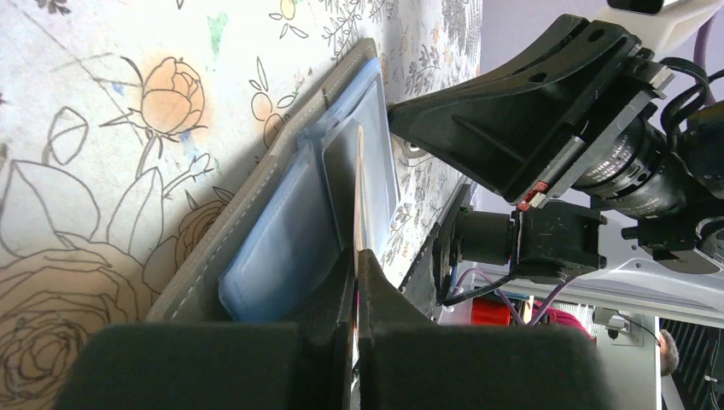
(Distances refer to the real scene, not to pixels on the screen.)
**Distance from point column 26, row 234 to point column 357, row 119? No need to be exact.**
11 cm.

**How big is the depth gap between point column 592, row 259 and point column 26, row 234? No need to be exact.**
31 cm.

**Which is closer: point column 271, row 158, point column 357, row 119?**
Point column 271, row 158.

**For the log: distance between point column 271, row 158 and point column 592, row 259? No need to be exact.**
37 cm.

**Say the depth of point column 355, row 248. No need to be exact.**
13 cm.

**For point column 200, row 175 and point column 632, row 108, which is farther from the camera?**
Point column 632, row 108.

